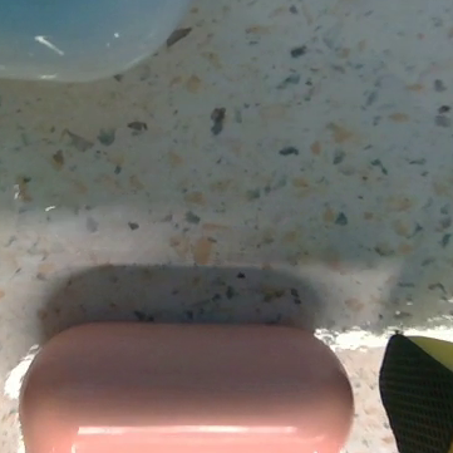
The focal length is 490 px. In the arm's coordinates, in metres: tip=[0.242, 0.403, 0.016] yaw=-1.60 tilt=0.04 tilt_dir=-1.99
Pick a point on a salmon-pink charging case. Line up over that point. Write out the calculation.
Salmon-pink charging case: at (124, 399)
Going straight down, the gripper lands at: (168, 361)
Error right in the image: about -0.007 m
Error up in the image: about 0.005 m (measured in the arm's xy plane; from this camera angle, the point appears below the landing spot)
Image right, in the arm's axes = (cos(yaw), sin(yaw)) = (cos(-1.60), sin(-1.60)) = (-0.029, -1.000)
Image up, in the arm's axes = (-sin(yaw), cos(yaw)) = (1.000, -0.029)
Move = error right * image right + error up * image up = -0.007 * (-0.029, -1.000) + 0.005 * (1.000, -0.029) = (0.005, 0.007) m
Goal = tip + move = (0.242, 0.403) + (0.005, 0.007) = (0.247, 0.410) m
Length of the move = sqrt(0.005^2 + 0.007^2) = 0.009 m
Lined up before moving (within 0.02 m)? 0.009 < 0.02, so yes
